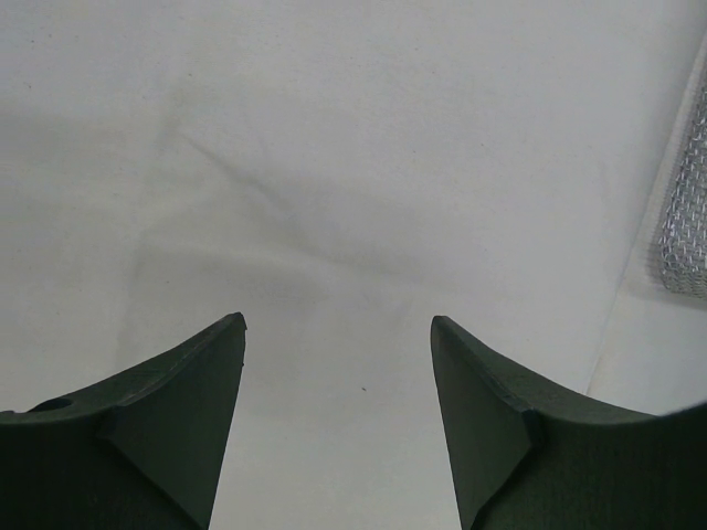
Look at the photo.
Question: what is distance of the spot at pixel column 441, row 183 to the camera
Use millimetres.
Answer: 239 millimetres

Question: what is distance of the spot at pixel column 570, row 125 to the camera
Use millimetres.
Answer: 253 millimetres

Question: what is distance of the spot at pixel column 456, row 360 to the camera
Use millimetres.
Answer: 113 millimetres

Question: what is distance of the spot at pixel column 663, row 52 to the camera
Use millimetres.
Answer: 260 millimetres

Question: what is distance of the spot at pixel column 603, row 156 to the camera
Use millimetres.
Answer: 262 millimetres

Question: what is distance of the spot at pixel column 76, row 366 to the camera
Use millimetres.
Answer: 209 millimetres

